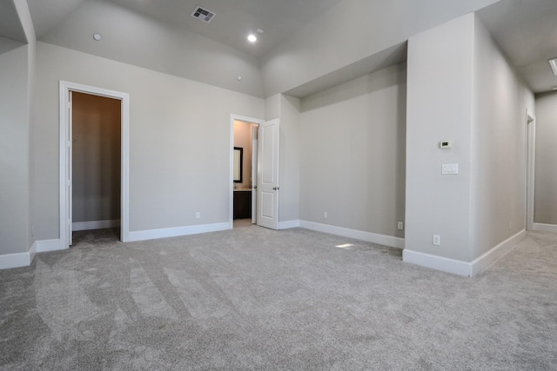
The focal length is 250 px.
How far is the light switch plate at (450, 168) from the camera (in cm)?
298.8
